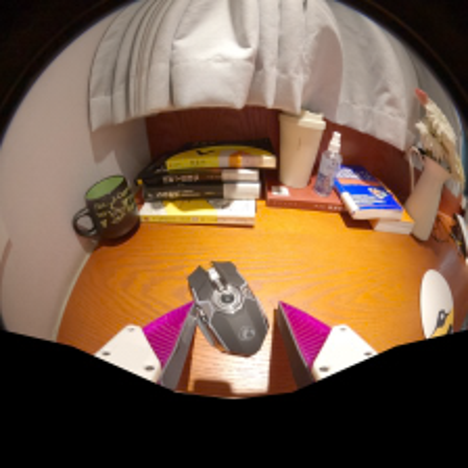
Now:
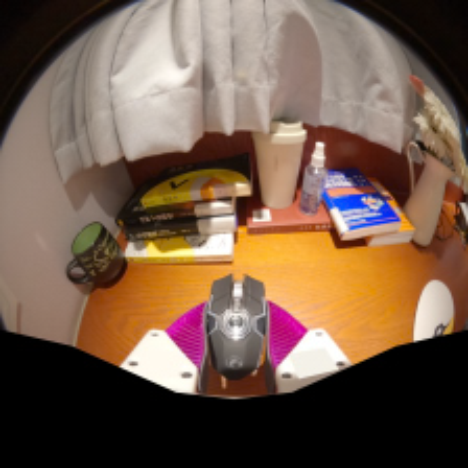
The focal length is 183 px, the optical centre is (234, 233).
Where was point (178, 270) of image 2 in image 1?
[197, 231]
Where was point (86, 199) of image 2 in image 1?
[107, 155]
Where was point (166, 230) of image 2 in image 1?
[189, 191]
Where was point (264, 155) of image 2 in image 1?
[289, 136]
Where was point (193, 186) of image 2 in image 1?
[221, 154]
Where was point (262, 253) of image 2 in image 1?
[280, 223]
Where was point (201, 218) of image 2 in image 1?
[227, 182]
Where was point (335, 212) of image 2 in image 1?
[346, 195]
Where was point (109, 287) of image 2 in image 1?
[117, 245]
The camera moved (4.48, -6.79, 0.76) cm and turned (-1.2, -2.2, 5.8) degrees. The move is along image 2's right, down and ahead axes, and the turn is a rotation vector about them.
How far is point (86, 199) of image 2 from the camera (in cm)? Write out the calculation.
Same point in image 1: (107, 155)
Lens distortion: too large to triangulate
Depth ≈ 28.1 cm
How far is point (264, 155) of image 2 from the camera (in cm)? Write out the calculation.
Same point in image 1: (289, 136)
Lens distortion: too large to triangulate
Depth ≈ 27.6 cm
